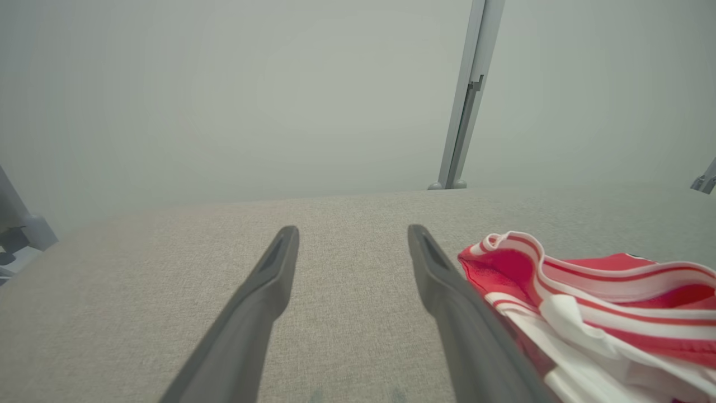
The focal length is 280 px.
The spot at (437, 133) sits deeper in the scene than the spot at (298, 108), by nine centimetres.
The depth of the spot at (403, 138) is sixty-six centimetres.
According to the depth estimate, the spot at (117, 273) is twenty-six centimetres from the camera.
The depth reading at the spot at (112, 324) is twenty-one centimetres.
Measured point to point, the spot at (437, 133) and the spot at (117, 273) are sixty-four centimetres apart.
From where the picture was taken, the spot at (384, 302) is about twenty-two centimetres away.
